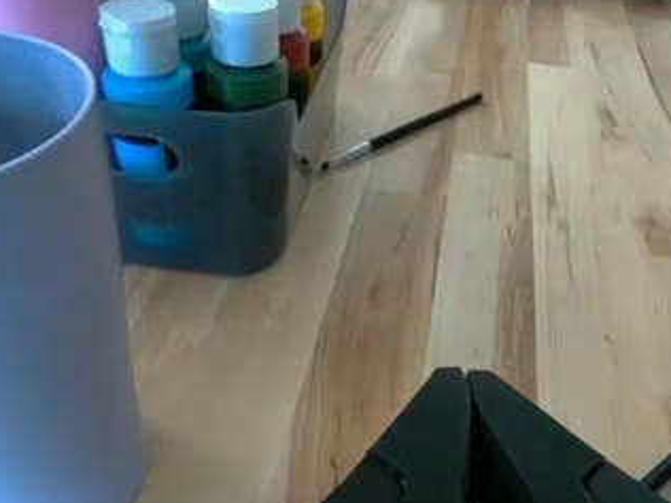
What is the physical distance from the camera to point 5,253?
0.136 m

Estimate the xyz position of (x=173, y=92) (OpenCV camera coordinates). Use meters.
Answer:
(-0.061, -0.060, 0.273)

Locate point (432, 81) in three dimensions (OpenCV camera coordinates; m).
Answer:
(0.067, -0.115, 0.471)

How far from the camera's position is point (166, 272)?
1.007 ft

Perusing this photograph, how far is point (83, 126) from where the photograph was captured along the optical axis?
145 millimetres

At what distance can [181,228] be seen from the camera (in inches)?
11.41

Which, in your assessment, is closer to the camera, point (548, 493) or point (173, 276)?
point (548, 493)

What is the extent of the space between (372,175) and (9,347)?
250mm

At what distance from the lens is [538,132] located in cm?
41.9

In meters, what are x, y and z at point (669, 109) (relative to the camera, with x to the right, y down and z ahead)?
(0.227, -0.097, 0.453)

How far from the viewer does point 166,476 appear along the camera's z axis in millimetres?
226

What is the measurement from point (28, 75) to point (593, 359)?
0.219 m

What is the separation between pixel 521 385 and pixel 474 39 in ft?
1.155

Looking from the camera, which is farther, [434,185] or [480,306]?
[434,185]

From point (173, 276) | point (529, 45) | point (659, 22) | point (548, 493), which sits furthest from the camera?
point (659, 22)

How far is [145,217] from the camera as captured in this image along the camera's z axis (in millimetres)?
288

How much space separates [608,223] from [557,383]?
12.0 centimetres

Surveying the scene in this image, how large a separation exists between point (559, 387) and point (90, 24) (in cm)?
22.8

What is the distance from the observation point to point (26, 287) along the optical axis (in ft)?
0.473

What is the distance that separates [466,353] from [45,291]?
0.170m

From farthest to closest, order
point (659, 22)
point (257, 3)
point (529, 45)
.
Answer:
point (659, 22), point (529, 45), point (257, 3)

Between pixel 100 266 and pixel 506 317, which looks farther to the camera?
pixel 506 317

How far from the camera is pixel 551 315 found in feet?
0.949
